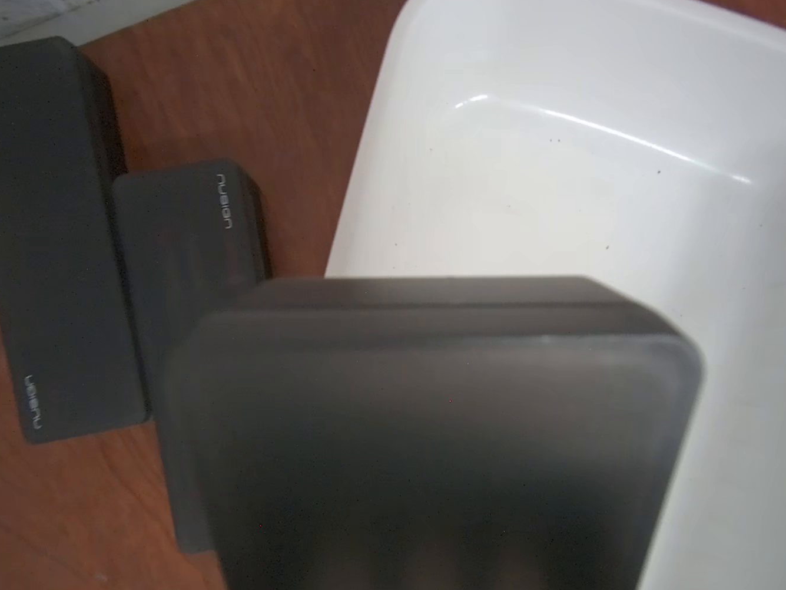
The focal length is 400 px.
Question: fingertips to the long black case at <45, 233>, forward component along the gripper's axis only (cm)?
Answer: In the pointing direction, the distance still to close between the jaws and the long black case at <45, 233> is 16 cm.

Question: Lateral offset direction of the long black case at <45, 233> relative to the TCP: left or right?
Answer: In this image, the long black case at <45, 233> sits on the gripper's left.

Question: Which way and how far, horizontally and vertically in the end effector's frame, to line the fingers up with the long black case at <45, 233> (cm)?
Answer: To line the gripper up with the long black case at <45, 233> in its own frame, it should move 21 cm to the left and 4 cm up.

